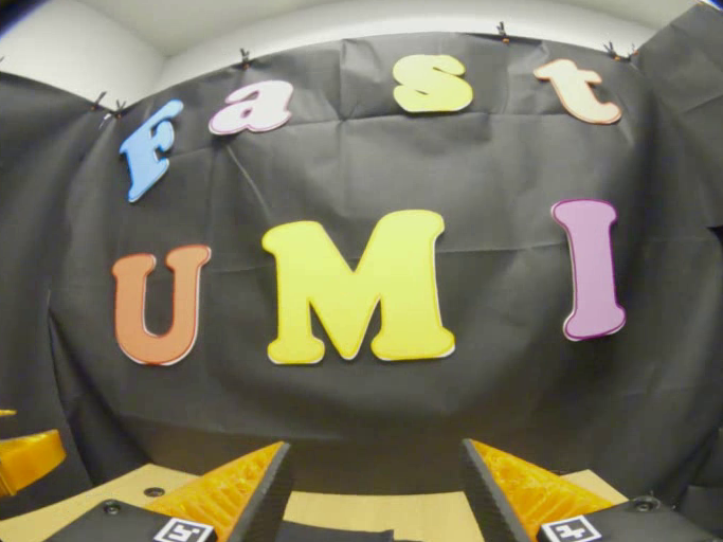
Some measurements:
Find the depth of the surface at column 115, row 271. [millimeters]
Estimated at 760 millimeters.
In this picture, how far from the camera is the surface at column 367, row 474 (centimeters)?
About 62.3 centimeters from the camera.
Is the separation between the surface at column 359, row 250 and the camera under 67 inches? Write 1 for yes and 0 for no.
1
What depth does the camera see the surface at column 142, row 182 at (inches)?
The depth is 32.4 inches.
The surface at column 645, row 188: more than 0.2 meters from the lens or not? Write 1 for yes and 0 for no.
1
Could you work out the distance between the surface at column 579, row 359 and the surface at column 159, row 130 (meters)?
My estimate is 1.339 meters.
